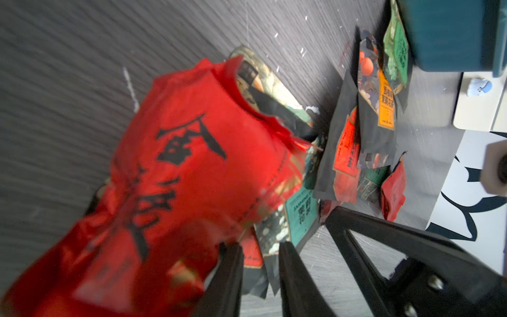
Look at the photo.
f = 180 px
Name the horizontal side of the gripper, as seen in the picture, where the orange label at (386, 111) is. Right.
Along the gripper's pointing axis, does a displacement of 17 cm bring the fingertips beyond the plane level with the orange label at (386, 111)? Yep.
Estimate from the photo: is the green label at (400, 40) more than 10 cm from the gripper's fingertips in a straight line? Yep.
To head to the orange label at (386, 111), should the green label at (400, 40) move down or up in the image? Down.
